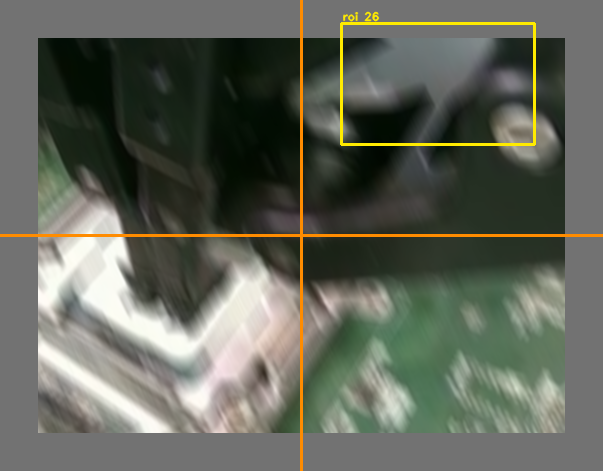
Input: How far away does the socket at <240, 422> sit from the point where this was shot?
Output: Roughly 174 millimeters
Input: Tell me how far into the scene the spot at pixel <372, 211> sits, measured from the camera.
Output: Roughly 95 millimeters
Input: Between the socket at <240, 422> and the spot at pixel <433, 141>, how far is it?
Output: Roughly 103 millimeters
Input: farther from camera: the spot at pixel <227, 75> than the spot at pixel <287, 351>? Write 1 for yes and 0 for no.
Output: 0
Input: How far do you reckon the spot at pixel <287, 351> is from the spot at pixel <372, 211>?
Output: Roughly 98 millimeters
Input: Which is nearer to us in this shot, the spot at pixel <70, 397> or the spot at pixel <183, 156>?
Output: The spot at pixel <183, 156>
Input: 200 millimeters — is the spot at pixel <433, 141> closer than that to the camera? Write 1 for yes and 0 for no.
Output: 1
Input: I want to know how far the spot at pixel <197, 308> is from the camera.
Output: Roughly 151 millimeters
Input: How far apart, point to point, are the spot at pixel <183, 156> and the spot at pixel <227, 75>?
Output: Roughly 15 millimeters
